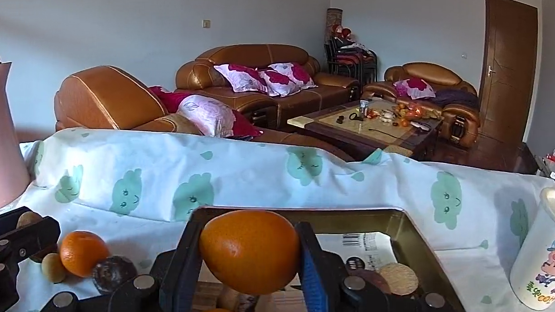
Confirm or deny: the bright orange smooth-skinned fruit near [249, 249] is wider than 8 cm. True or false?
False.

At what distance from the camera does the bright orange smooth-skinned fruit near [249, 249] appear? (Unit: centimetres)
9.6 cm from the camera.

